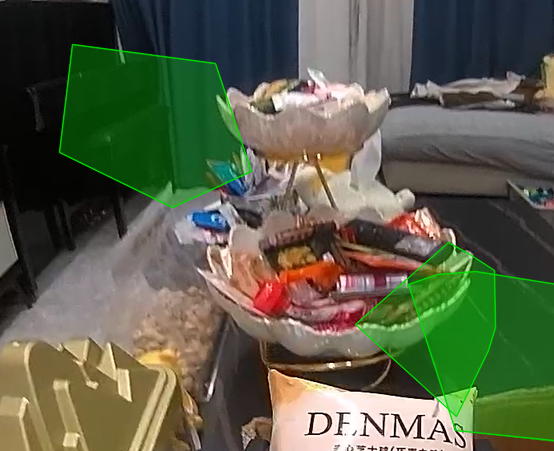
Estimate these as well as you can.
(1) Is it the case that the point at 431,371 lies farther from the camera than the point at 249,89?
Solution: no
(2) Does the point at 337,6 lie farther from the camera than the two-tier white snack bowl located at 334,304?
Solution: yes
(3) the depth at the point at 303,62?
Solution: 2.417 m
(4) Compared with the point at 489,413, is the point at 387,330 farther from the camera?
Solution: yes
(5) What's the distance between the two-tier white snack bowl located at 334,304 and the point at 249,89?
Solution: 2.158 m
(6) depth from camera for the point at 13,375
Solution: 0.253 m
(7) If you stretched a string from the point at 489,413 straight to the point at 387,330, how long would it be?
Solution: 0.160 m
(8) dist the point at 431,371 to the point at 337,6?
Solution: 2.219 m
